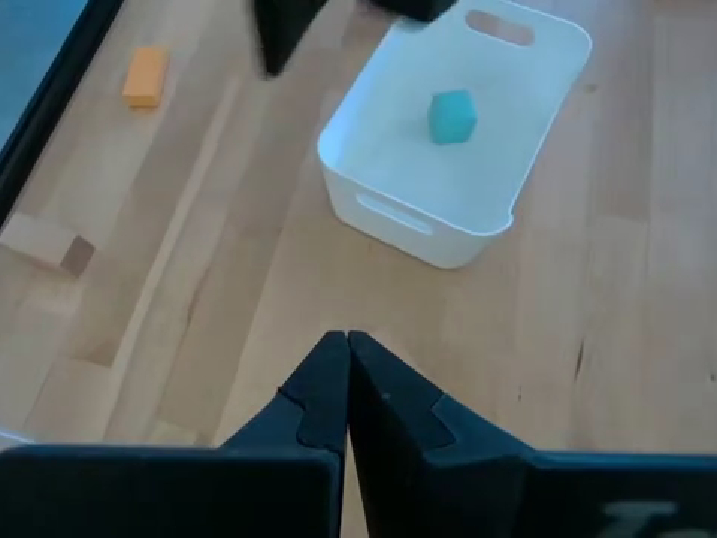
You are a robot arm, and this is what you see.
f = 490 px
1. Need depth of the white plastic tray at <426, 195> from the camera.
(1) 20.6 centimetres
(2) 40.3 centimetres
2
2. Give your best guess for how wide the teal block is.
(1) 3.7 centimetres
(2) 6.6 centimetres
1
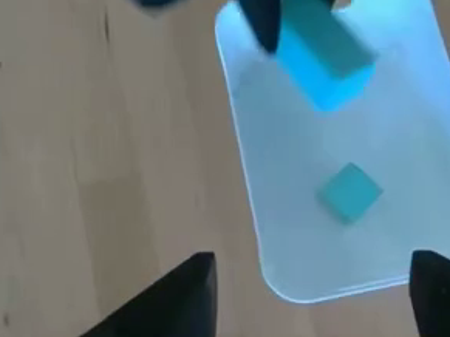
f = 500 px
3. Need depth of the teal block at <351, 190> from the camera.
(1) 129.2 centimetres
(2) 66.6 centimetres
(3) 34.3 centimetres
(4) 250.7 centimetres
3
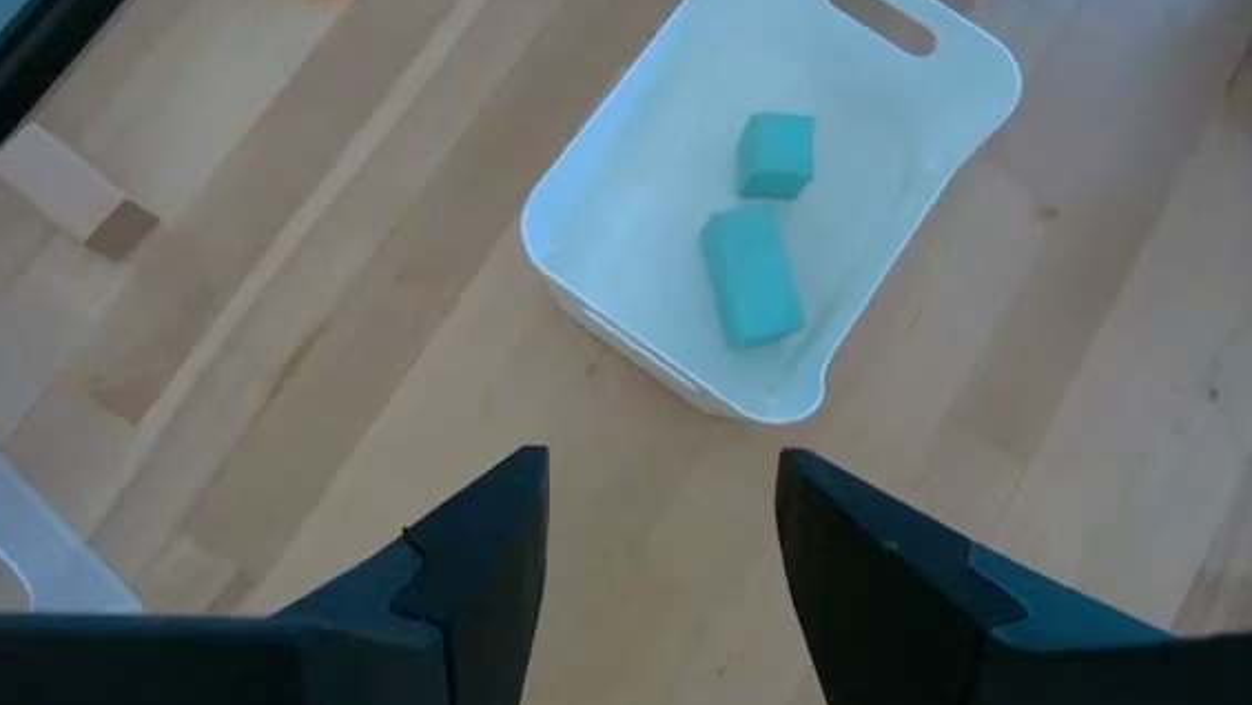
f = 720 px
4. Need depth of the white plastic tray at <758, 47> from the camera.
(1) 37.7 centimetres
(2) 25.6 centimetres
1
